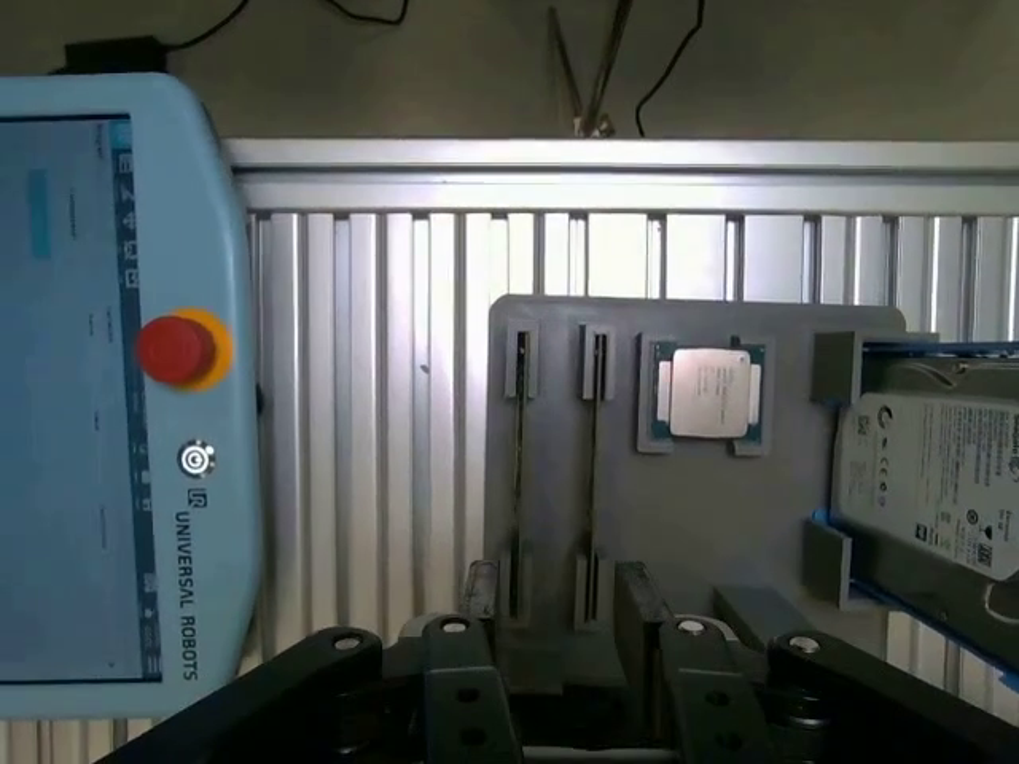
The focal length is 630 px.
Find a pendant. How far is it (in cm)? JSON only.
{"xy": [96, 384], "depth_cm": 28.6}
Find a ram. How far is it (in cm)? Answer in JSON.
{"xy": [593, 479], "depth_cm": 31.1}
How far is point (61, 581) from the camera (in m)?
0.292
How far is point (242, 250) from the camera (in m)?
0.282
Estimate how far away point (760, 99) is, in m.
1.111
